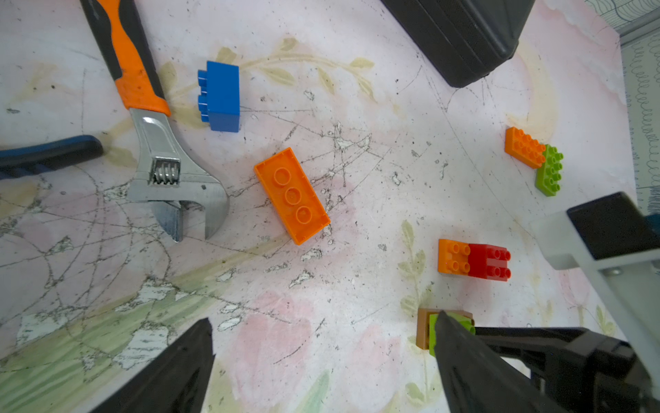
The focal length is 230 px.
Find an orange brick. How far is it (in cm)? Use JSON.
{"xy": [280, 174], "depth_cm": 17.6}
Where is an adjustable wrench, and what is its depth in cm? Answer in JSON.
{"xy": [170, 179], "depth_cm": 14.7}
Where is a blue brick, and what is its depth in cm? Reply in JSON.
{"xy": [218, 104], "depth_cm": 14.5}
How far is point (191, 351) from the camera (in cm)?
8.1
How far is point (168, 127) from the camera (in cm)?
15.2
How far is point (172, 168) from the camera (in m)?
0.150
